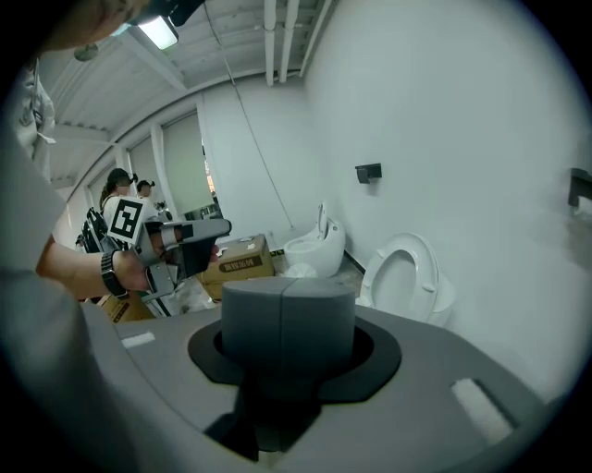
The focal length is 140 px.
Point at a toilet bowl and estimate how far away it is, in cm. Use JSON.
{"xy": [319, 248], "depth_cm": 132.5}
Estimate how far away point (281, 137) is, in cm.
171.4
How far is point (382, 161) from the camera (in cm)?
77.6
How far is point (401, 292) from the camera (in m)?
0.476
